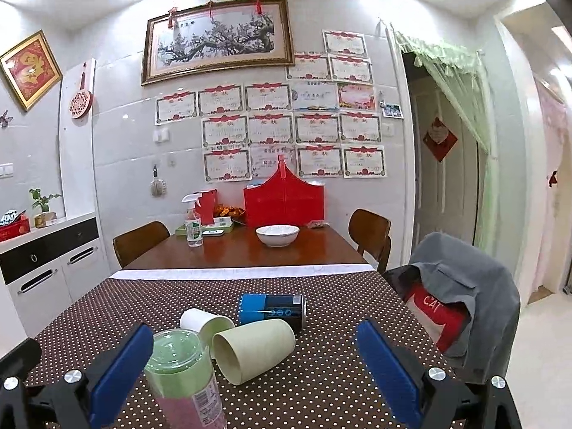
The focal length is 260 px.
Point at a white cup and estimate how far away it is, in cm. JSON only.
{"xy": [247, 350], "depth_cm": 30.5}
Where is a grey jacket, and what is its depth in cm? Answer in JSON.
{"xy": [456, 272], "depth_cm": 56.6}
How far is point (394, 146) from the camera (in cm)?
132.3
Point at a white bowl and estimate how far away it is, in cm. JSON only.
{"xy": [270, 240], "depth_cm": 94.1}
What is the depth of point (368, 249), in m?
1.07
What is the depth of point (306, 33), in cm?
113.9
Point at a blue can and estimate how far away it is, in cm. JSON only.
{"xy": [256, 307], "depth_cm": 42.8}
